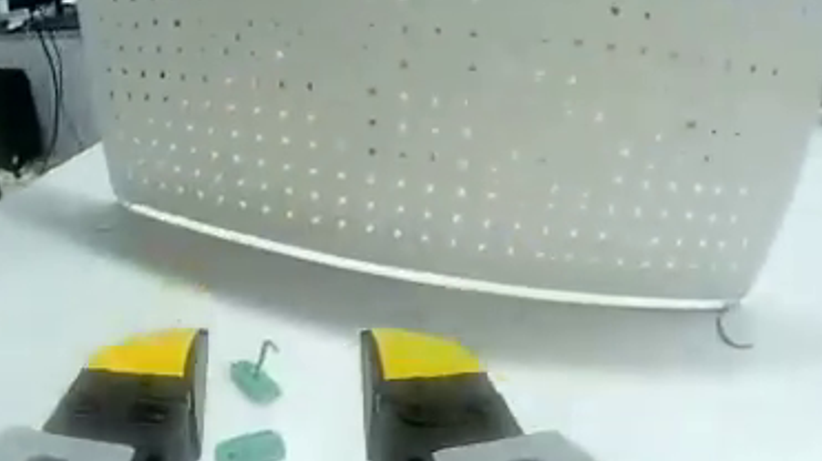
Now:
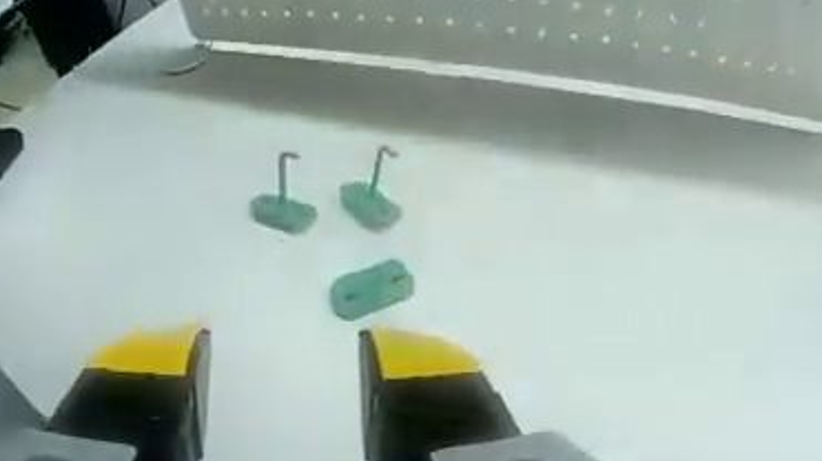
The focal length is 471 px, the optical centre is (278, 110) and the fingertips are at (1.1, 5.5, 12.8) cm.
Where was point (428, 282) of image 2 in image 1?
[300, 450]
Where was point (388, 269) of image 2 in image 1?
[266, 436]
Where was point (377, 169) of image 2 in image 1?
[263, 356]
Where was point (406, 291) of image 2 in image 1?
[278, 456]
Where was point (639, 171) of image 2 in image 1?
[520, 363]
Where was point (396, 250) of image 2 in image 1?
[274, 423]
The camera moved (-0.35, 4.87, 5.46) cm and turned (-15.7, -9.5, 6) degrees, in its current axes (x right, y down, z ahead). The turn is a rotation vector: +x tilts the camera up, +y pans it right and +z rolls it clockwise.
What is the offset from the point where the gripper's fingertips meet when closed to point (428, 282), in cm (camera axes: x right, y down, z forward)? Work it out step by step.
Match in image 1: (300, 450)
Lens distortion: too large to triangulate
Depth ≈ 23.4 cm
Right of the camera ≈ 8.2 cm
Down from the camera ≈ 9.4 cm
Offset = (right, down, depth) - fingertips = (8.2, 9.4, 23.4) - (1.1, 5.5, 12.8) = (7.1, 3.9, 10.6) cm
Between the fingers? no
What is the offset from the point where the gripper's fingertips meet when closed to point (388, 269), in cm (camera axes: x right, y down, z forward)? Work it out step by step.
Match in image 1: (266, 436)
Lens distortion: too large to triangulate
Depth ≈ 24.0 cm
Right of the camera ≈ 6.0 cm
Down from the camera ≈ 8.6 cm
Offset = (right, down, depth) - fingertips = (6.0, 8.6, 24.0) - (1.1, 5.5, 12.8) = (4.9, 3.1, 11.2) cm
Between the fingers? no
